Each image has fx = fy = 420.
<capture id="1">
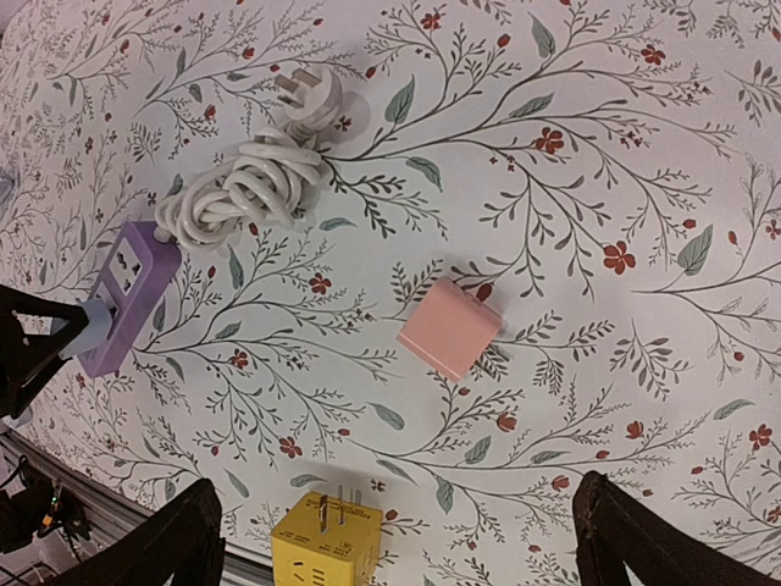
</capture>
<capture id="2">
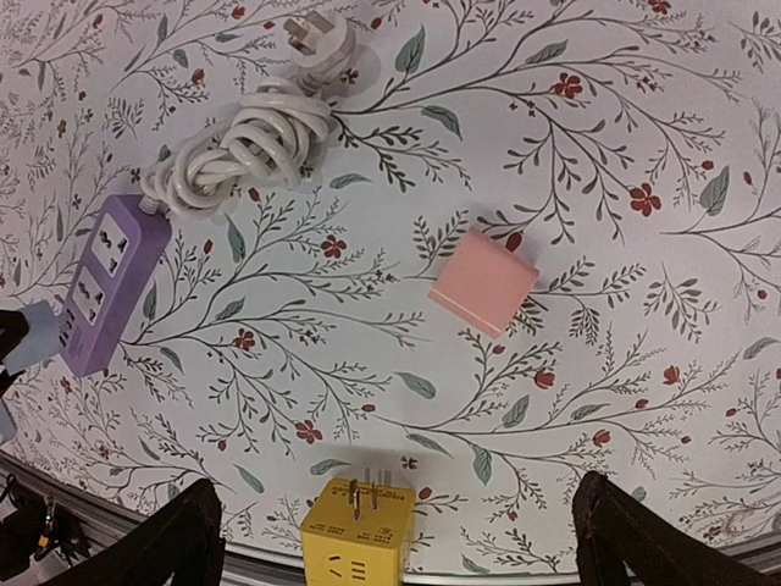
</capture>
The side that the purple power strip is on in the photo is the left.
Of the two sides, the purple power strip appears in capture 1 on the left.
